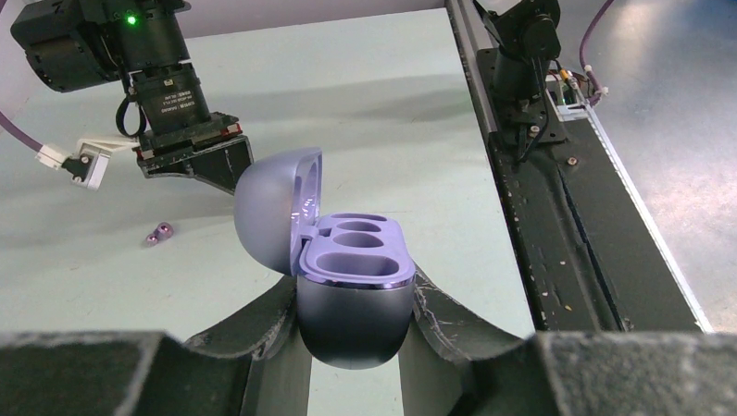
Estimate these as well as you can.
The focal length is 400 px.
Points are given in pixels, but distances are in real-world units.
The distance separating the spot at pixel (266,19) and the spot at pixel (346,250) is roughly 0.761 meters.
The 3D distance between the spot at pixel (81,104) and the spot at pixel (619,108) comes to 0.778 meters.
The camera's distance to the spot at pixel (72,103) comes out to 0.629 meters.
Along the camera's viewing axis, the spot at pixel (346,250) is 0.097 meters out.
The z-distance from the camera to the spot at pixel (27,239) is 0.459 meters.
